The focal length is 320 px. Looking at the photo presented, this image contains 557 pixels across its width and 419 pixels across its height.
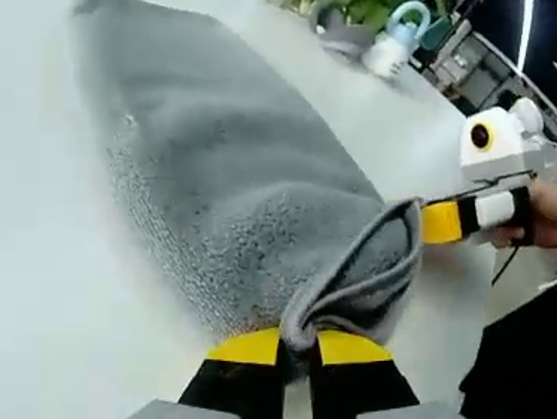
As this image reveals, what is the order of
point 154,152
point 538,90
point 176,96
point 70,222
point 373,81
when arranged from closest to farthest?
point 70,222
point 154,152
point 176,96
point 373,81
point 538,90

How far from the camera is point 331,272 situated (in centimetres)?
13.1

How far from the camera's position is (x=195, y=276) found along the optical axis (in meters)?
0.124

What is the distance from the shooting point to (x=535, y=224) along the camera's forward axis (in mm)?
237

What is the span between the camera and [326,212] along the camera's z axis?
15.3 centimetres

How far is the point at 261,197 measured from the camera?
0.144 meters

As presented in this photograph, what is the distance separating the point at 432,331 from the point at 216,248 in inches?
6.20

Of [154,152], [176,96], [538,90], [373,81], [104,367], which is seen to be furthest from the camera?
[538,90]

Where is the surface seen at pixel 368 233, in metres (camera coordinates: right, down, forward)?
(0.044, 0.012, 0.150)

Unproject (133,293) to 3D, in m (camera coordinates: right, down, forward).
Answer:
(-0.058, 0.033, 0.113)

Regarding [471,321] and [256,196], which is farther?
[471,321]

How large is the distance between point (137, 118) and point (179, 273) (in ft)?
0.274

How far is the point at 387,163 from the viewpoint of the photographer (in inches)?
13.14

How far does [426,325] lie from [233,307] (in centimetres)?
14.1

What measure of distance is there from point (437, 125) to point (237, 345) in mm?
738

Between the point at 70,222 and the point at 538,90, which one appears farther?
the point at 538,90

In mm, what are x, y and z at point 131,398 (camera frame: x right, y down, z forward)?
(-52, 65, 86)

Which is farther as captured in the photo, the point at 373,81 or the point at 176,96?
the point at 373,81

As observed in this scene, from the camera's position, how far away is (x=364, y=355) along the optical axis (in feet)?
0.285

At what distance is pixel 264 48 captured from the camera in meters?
0.378

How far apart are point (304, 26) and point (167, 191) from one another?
25.99 inches

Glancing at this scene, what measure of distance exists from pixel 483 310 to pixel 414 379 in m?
0.140

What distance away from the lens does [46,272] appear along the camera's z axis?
96 mm
